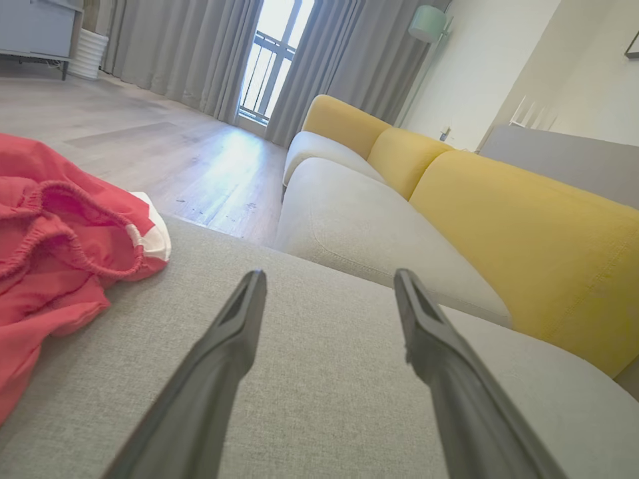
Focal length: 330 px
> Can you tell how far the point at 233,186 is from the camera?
I'd estimate 1826mm.
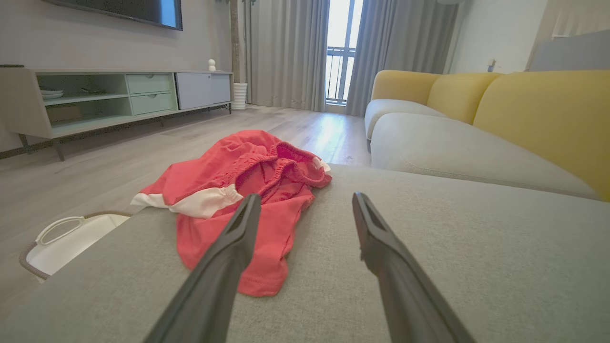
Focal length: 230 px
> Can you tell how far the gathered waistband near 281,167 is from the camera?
I'd estimate 308mm.
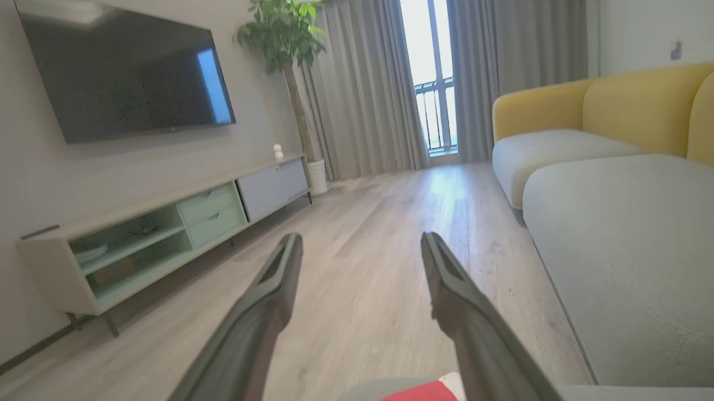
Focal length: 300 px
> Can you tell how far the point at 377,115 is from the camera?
I'd estimate 3653mm.
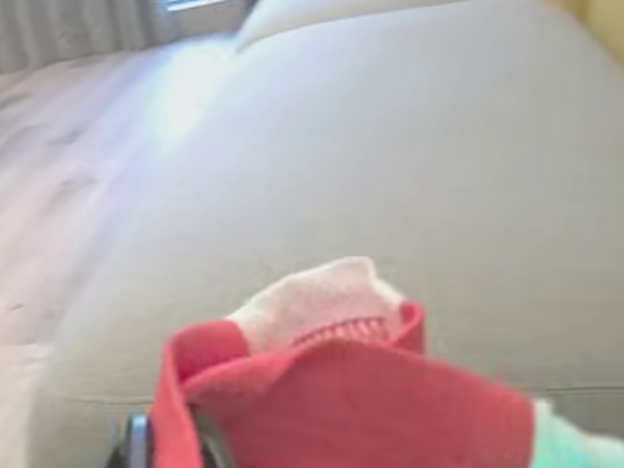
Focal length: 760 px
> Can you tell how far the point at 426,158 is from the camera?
I'd estimate 746mm.
